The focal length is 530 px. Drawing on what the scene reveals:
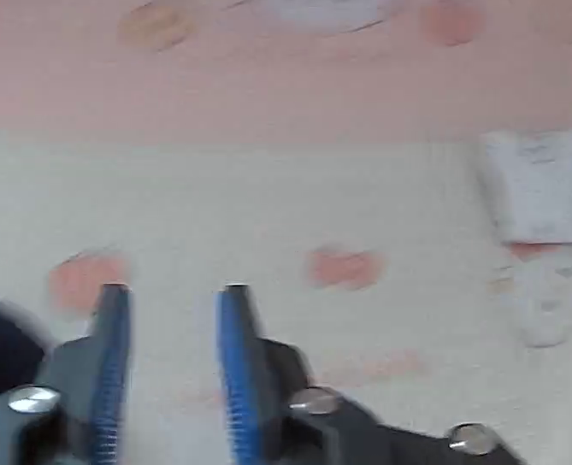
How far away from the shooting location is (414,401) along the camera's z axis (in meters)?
0.338

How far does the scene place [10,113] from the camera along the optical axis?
439 millimetres

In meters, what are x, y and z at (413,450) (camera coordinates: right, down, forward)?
(0.021, 0.034, 0.076)

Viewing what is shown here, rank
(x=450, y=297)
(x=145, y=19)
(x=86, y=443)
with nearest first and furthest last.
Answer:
(x=86, y=443)
(x=450, y=297)
(x=145, y=19)

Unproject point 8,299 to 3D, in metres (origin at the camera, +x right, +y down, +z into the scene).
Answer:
(-0.195, 0.052, 0.336)

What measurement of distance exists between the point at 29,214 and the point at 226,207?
0.157m

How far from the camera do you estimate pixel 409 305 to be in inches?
14.96

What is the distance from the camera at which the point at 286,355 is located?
95 millimetres

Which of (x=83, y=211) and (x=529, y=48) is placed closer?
(x=83, y=211)

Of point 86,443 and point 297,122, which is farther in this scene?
point 297,122

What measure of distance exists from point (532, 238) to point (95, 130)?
399mm

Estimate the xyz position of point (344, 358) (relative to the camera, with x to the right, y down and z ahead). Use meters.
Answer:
(0.041, 0.085, 0.350)

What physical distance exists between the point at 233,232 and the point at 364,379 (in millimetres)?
147

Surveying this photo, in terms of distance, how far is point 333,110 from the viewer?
0.490 metres

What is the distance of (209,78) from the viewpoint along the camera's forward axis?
19.56 inches

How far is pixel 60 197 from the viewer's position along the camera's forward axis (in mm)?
394

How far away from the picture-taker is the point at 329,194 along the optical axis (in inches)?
16.99

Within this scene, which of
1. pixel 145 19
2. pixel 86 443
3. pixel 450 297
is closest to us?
pixel 86 443

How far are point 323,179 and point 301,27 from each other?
0.204 meters

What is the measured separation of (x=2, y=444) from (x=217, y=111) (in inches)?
17.17

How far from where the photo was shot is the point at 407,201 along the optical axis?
43.8 centimetres

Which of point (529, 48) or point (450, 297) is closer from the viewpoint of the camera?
point (450, 297)

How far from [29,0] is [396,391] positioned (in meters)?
0.567
